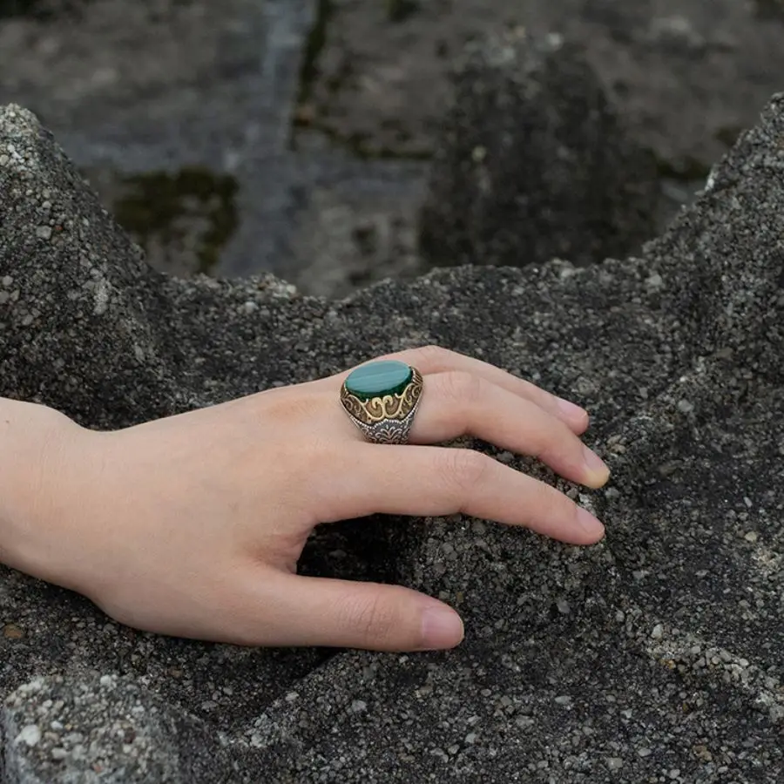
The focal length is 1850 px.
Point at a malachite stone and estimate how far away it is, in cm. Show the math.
Position in the image: (379, 379)
Edge pixels: (346, 386), (411, 372)
Span in the image = √((411 - 346)² + (386 - 372)²) = 66 px
True span ≈ 1.8 cm
Distance = focal length · true span / span in the image = 1850 · 1.8 / 66 = 50.5 cm
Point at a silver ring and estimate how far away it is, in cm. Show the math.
Position in the image: (382, 400)
Edge pixels: (381, 442), (384, 360)
Span in the image = √((384 - 381)² + (442 - 360)²) = 82 px
True span ≈ 2.3 cm
Distance = focal length · true span / span in the image = 1850 · 2.3 / 82 = 51.9 cm
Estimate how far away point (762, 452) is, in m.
0.557
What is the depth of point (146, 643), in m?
0.510
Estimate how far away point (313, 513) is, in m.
0.498
